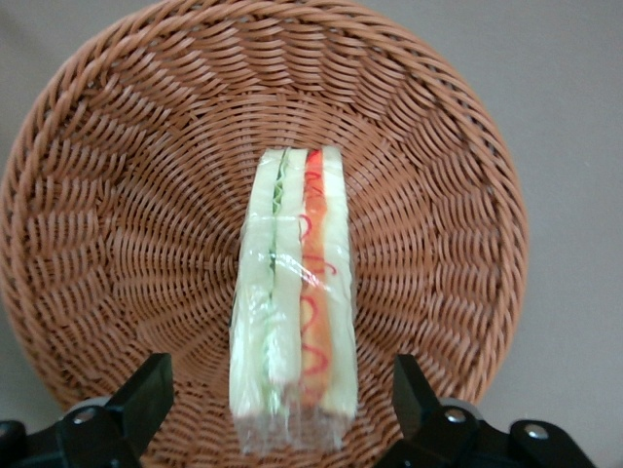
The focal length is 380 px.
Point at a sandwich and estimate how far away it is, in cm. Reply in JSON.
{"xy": [293, 297], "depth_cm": 15.8}
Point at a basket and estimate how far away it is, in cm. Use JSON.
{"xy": [127, 196], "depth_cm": 24.6}
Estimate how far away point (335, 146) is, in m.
0.232
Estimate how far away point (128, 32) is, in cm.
18.7
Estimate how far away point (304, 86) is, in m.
0.224
